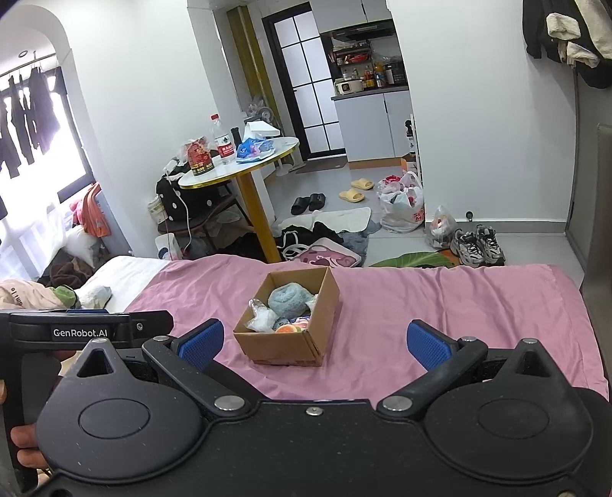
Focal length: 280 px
1. Calculate the distance from point x=95, y=221 to the white pillow near x=114, y=279. Use meters. Reply in plain English.
My estimate is 1.23 metres.
2. Calculate the distance from the plush near x=289, y=300 to point x=399, y=62. Use meters. Reply in plain English.
My estimate is 2.63 metres.
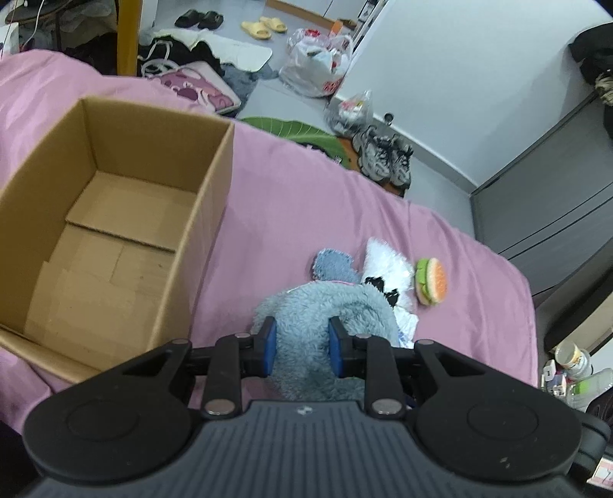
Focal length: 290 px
3. Calculate the distance from the grey fluffy cloth near x=326, y=306 to point x=357, y=28. Use meters. Reply in plain English.
My estimate is 1.60 metres.
4. Calculate the distance from the pink bedcover near x=306, y=199 to point x=258, y=406. Use meters. Reply in plain English.
My estimate is 0.27 metres.
